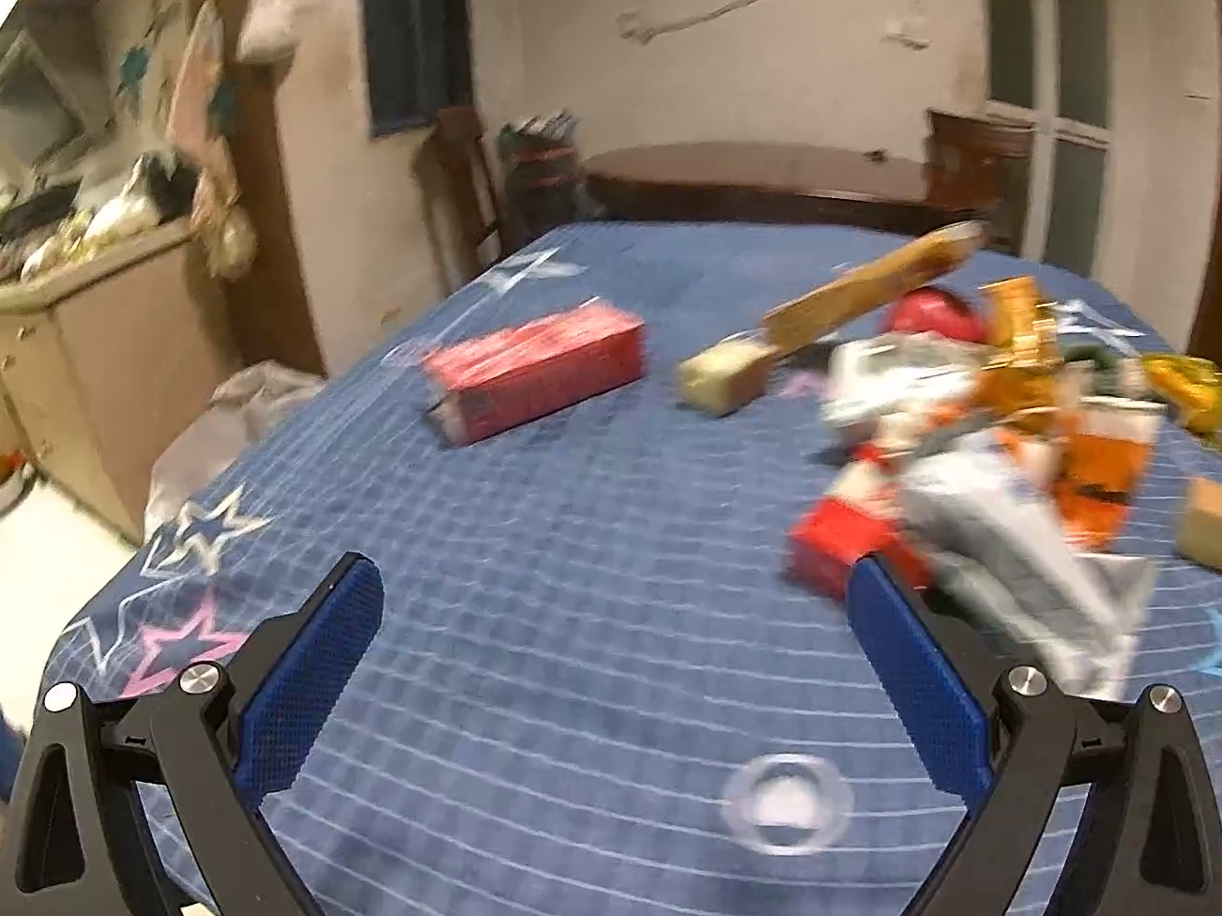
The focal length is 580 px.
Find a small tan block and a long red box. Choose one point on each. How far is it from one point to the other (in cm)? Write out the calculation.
Small tan block: at (723, 382), depth ≈ 31.6 cm
Long red box: at (535, 368), depth ≈ 32.3 cm
Difference in the image plane ≈ 10.5 cm
Depth difference = 32.3 − 31.6 = 0.7 cm
Straight-line distance = √(difference in the image plane² + depth difference²) = √(10.5² + 0.7²) = 10.5 cm
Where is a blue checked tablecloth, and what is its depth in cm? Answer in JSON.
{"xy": [577, 598], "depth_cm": 21.3}
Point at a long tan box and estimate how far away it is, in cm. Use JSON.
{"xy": [873, 293], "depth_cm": 33.3}
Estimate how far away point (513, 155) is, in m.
2.001
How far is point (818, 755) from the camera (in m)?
0.146
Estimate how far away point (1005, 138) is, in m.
1.462
